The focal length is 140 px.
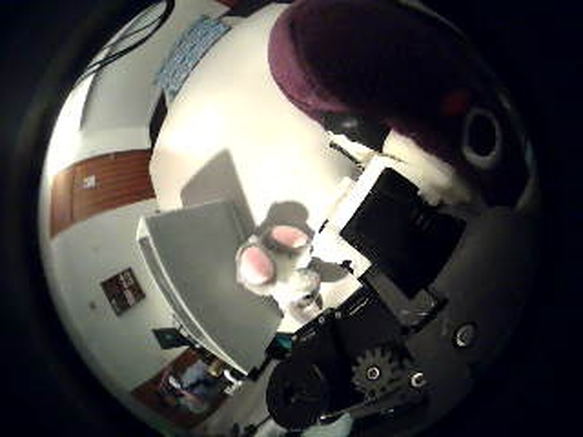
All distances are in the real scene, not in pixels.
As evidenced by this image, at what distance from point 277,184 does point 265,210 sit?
2.01 inches

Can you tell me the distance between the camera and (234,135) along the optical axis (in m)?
0.223

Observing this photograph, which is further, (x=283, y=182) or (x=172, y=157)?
(x=172, y=157)

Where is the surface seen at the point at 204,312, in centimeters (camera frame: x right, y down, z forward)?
(-12.1, 13.9, 15.2)

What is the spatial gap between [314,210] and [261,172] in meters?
0.106

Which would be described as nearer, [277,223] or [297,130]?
[297,130]

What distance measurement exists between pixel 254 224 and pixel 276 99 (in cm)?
22.1

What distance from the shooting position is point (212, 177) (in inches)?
10.59

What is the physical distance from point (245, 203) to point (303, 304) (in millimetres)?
197

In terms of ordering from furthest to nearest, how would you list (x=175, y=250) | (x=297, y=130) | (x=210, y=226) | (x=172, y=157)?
(x=172, y=157)
(x=210, y=226)
(x=297, y=130)
(x=175, y=250)

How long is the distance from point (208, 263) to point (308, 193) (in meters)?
0.184

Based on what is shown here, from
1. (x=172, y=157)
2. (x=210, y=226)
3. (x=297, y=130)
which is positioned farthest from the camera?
(x=172, y=157)

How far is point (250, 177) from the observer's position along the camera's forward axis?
231 millimetres

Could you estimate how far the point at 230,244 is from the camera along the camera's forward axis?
9.15 inches

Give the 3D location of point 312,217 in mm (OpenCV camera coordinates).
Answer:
(35, 3, 206)

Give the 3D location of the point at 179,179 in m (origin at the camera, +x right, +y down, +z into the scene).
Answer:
(-0.321, -0.106, 0.330)

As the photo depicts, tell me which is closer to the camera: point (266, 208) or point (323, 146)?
point (323, 146)

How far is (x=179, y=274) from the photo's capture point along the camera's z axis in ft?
0.464

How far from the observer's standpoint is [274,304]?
0.938 ft

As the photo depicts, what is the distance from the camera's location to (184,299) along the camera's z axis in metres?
0.135

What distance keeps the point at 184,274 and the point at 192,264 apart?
0.056 ft

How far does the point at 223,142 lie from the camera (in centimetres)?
23.6

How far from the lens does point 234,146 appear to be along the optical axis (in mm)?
228
